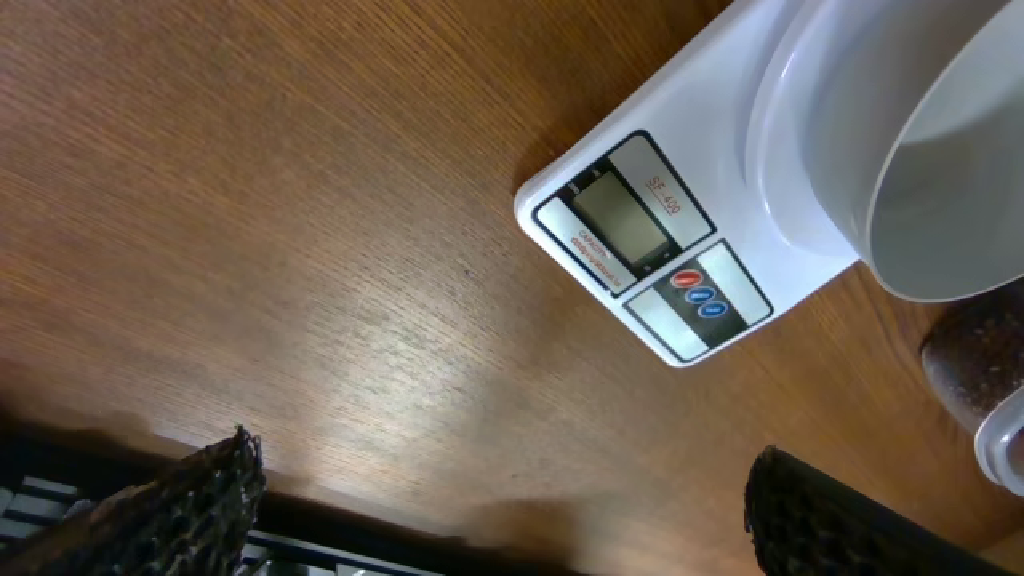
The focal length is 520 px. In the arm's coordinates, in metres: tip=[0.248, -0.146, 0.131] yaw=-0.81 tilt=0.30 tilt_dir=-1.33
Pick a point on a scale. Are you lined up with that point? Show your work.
Scale: pixel (674, 210)
Where the gripper would land: (421, 176)
Gap right in the picture ≈ 0.104 m
Gap up in the picture ≈ -0.016 m
Picture right, in the arm's axes = (cos(yaw), sin(yaw)) = (cos(-0.81), sin(-0.81)) = (0.689, -0.724)
Picture up, in the arm's axes = (-sin(yaw), cos(yaw)) = (0.724, 0.689)
Move = gap right · picture right + gap up · picture up = 0.104 · (0.689, -0.724) + (-0.016) · (0.724, 0.689) = (0.060, -0.086) m
New position = tip + move = (0.248, -0.146) + (0.060, -0.086) = (0.308, -0.232) m
Length of the move = √(0.060² + (-0.086)²) = 0.105 m
Lined up (within 0.02 m)? 0.105 ≥ 0.02, so no
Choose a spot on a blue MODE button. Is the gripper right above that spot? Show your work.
Blue MODE button: pixel (712, 309)
Where the gripper would land: (421, 176)
Gap right in the picture ≈ 0.140 m
Gap up in the picture ≈ -0.076 m
Picture right, in the arm's axes = (cos(yaw), sin(yaw)) = (cos(-0.81), sin(-0.81)) = (0.689, -0.724)
Picture up, in the arm's axes = (-sin(yaw), cos(yaw)) = (0.724, 0.689)
Move = gap right · picture right + gap up · picture up = 0.140 · (0.689, -0.724) + (-0.076) · (0.724, 0.689) = (0.041, -0.154) m
New position = tip + move = (0.248, -0.146) + (0.041, -0.154) = (0.289, -0.300) m
Length of the move = √(0.041² + (-0.154)²) = 0.159 m
Lined up (within 0.02 m)? 0.159 ≥ 0.02, so no
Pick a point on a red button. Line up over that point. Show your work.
Red button: pixel (688, 279)
Where the gripper would land: (421, 176)
Gap right in the picture ≈ 0.120 m
Gap up in the picture ≈ -0.055 m
Picture right, in the arm's axes = (cos(yaw), sin(yaw)) = (cos(-0.81), sin(-0.81)) = (0.689, -0.724)
Picture up, in the arm's axes = (-sin(yaw), cos(yaw)) = (0.724, 0.689)
Move = gap right · picture right + gap up · picture up = 0.120 · (0.689, -0.724) + (-0.055) · (0.724, 0.689) = (0.043, -0.125) m
New position = tip + move = (0.248, -0.146) + (0.043, -0.125) = (0.291, -0.271) m
Length of the move = √(0.043² + (-0.125)²) = 0.132 m
Lined up to begin with (within 0.02 m)? 0.132 ≥ 0.02, so no
